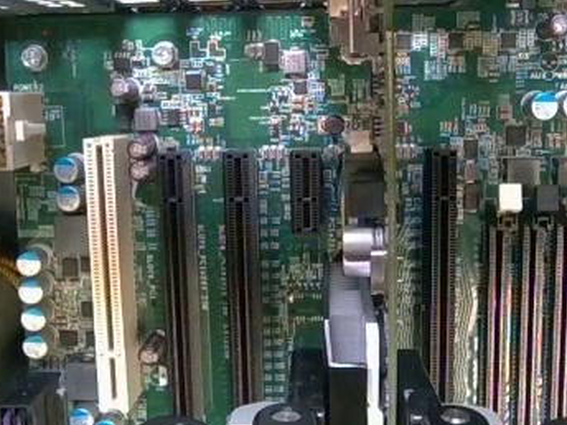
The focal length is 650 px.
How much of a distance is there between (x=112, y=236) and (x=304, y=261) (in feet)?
0.195

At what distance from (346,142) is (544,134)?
0.061 meters

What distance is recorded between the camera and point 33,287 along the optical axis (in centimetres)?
21.1

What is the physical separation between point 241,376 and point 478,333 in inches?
3.04

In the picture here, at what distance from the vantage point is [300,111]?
0.200 m

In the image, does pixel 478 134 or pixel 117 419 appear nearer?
pixel 478 134

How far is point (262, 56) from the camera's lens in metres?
0.198

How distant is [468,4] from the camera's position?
190mm

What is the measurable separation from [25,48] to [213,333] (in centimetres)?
10.8

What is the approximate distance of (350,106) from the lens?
19.8cm

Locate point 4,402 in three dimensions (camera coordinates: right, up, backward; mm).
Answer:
(-86, -58, -204)

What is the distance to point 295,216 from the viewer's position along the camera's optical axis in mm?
203

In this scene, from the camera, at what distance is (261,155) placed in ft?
0.666

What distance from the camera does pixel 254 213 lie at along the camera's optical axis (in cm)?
20.5

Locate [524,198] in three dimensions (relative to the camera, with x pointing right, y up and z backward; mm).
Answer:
(70, 4, -185)

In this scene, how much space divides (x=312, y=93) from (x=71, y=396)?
4.94 inches

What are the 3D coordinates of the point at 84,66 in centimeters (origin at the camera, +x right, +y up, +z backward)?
(-6.2, 4.6, -20.3)

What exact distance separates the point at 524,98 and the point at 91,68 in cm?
13.4

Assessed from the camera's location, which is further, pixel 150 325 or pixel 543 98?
pixel 150 325

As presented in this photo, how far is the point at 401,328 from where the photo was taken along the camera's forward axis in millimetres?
207

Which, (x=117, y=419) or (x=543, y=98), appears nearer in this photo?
(x=543, y=98)
